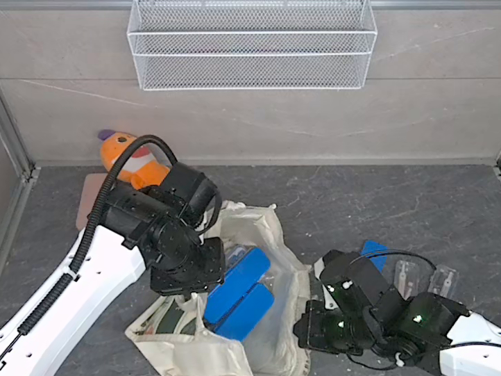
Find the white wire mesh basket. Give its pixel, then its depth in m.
(173, 52), 0.954 m
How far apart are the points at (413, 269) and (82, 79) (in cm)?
80.0
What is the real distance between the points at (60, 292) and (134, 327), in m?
0.443
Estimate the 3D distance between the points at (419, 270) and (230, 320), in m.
0.411
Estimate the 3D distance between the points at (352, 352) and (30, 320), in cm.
45.3
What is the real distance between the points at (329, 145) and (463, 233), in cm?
36.8
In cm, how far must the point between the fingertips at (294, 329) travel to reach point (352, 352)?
10.7
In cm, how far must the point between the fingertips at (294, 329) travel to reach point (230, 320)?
14.5
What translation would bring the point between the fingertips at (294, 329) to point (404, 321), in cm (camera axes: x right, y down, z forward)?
10.2, -6.3, -22.6
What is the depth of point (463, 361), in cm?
52.6
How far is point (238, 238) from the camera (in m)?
0.985
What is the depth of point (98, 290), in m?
0.481
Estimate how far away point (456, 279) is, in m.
1.020
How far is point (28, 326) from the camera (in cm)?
45.1
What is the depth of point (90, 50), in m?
1.029
